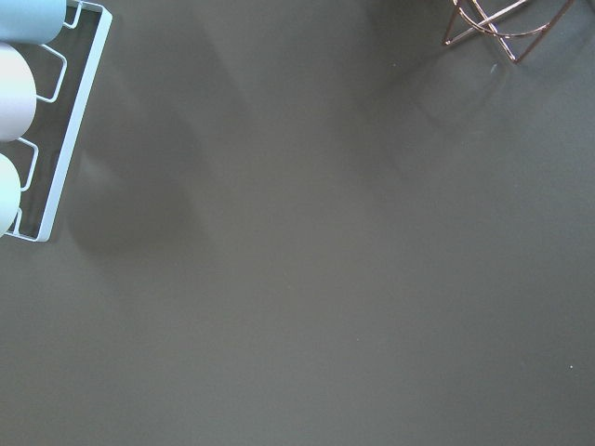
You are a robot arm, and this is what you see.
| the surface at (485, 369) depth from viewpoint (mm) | 348 |
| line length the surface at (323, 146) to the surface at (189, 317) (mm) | 191 |
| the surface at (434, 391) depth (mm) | 352 |
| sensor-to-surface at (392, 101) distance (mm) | 372 |
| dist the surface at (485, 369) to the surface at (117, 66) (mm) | 422 |
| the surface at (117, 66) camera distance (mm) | 408 |
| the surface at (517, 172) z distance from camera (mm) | 355 |
